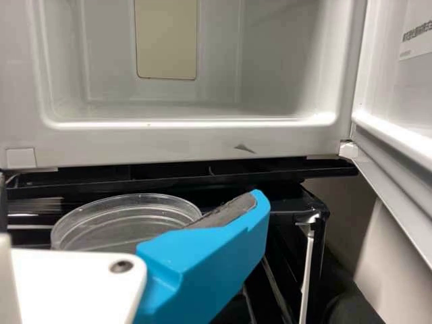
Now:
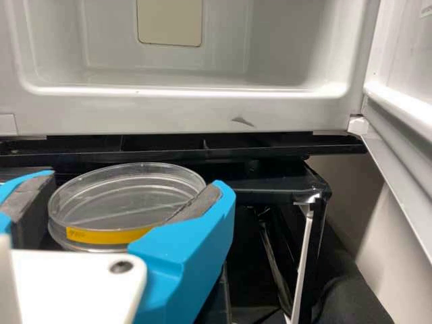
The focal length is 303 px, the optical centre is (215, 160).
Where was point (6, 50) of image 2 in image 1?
[28, 90]
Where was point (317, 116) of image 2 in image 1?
[311, 142]
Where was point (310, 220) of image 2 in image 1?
[311, 239]
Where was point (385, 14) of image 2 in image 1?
[367, 53]
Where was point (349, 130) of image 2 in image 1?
[340, 154]
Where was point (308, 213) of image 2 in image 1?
[309, 233]
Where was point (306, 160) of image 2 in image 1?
[302, 183]
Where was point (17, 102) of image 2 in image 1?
[36, 137]
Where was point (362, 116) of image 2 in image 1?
[351, 141]
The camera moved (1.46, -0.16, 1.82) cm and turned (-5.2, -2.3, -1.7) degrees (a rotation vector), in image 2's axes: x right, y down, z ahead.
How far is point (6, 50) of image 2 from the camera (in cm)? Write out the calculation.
Match in image 1: (28, 90)
Lens distortion: small
Without the rotation = (28, 90) rotated by (5.2, 2.3, 1.7) degrees = (42, 57)
Parallax in x = 42 − 6 = 36 px
Pixels from centre = 42 − 215 = -173 px
Depth = (focal length × move right − pixels from centre × move ahead) / parallax = (303 × 1.46 − (-173) × 1.82) / 36 = (442.38 − (-314.86)) / 36 = 757.24 / 36 = 21.0 cm
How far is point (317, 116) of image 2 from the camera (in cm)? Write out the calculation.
Match in image 1: (311, 142)
Lens distortion: small
Without the rotation = (311, 142) rotated by (5.2, 2.3, 1.7) degrees = (326, 117)
Parallax in x = 326 − 317 = 9 px, too small to triangulate
Depth by eye ≈ 26.5 cm
